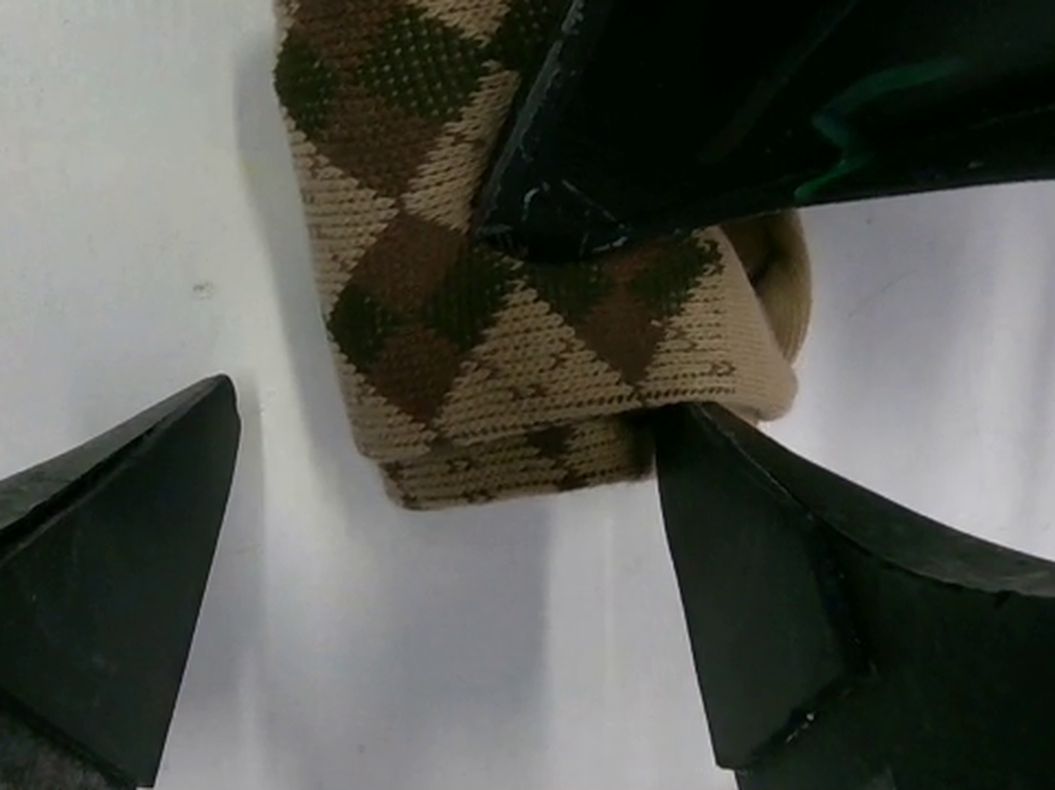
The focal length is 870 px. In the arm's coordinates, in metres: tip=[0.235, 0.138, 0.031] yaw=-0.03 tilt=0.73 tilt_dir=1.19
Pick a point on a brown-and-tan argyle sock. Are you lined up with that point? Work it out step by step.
Brown-and-tan argyle sock: pixel (494, 371)
Where the gripper would land if lowered vertically: (441, 398)
Error right in the image ≈ 0.004 m
Error up in the image ≈ 0.009 m
Image right, in the arm's axes = (cos(yaw), sin(yaw)) = (cos(-0.03), sin(-0.03)) = (1.000, -0.030)
Image up, in the arm's axes = (-sin(yaw), cos(yaw)) = (0.030, 1.000)
Move = error right × image right + error up × image up = 0.004 × (1.000, -0.030) + 0.009 × (0.030, 1.000) = (0.004, 0.009) m
New position = tip + move = (0.235, 0.138) + (0.004, 0.009) = (0.239, 0.147) m
Length of the move = √(0.004² + 0.009²) = 0.010 m
Lined up (within 0.02 m)? 0.010 < 0.02, so yes
